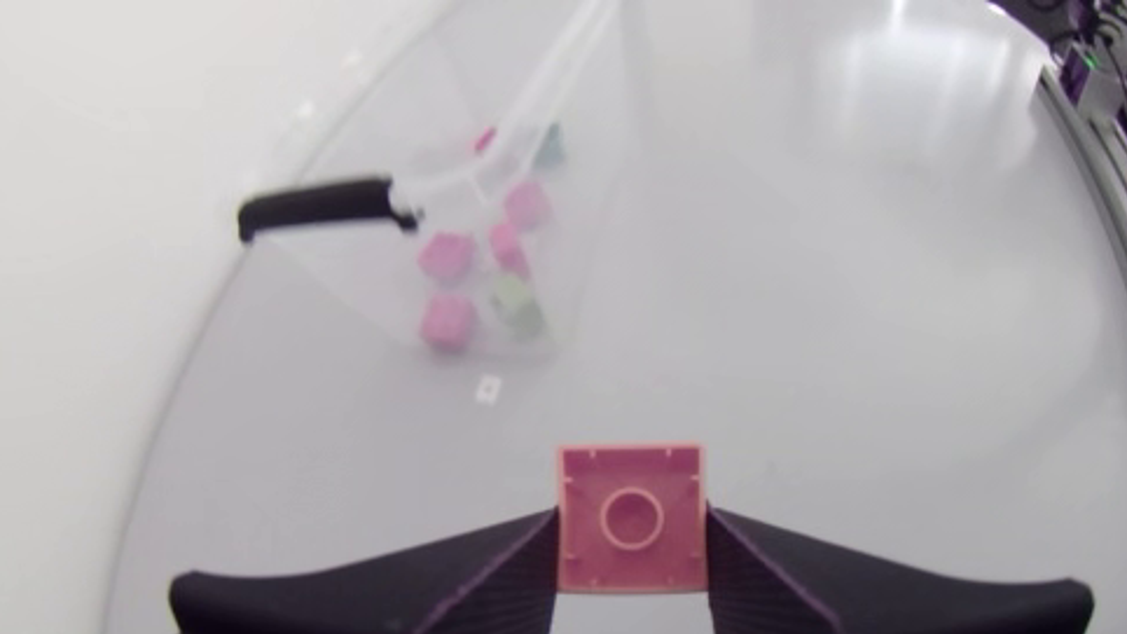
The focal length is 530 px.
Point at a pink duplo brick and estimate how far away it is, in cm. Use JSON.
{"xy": [630, 483], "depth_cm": 10.6}
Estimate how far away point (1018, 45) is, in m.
0.493
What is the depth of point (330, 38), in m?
0.509
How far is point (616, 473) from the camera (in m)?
0.107
